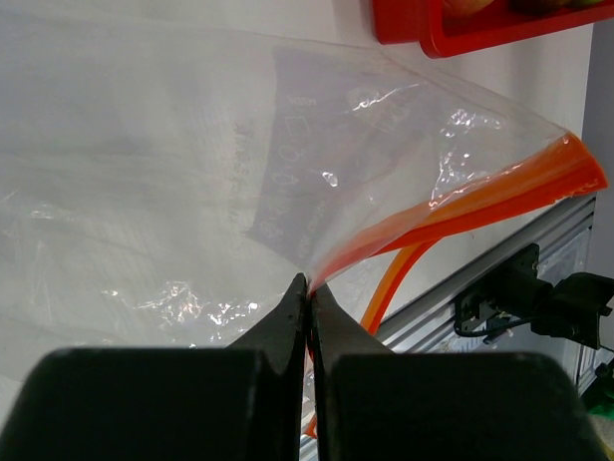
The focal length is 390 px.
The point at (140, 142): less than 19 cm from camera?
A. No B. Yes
A. No

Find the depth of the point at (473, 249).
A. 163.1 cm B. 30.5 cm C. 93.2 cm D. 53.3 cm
D. 53.3 cm

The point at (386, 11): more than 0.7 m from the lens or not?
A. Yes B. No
B. No

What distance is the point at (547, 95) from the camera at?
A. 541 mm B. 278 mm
A. 541 mm

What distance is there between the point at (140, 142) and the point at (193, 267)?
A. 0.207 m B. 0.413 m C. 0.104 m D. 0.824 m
C. 0.104 m

